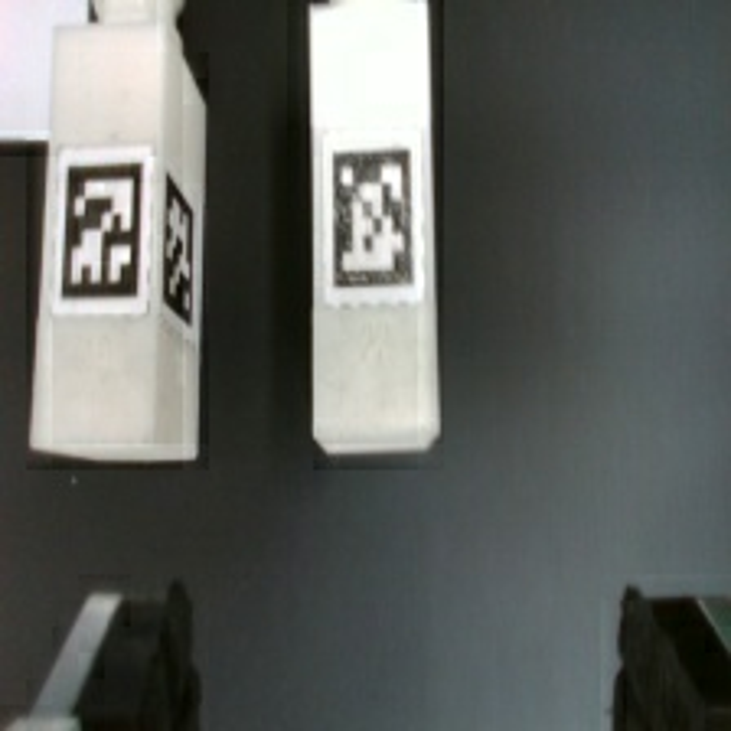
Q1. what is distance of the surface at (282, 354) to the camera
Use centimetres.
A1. The surface at (282, 354) sits about 15.6 cm away.

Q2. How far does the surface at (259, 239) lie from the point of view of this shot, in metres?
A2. 0.160 m.

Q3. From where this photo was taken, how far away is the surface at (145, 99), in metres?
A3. I'd say 0.133 m.

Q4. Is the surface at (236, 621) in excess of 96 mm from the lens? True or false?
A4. True

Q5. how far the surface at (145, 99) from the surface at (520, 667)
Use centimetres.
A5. Around 13.2 cm, point to point.

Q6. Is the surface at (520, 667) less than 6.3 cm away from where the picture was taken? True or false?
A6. False

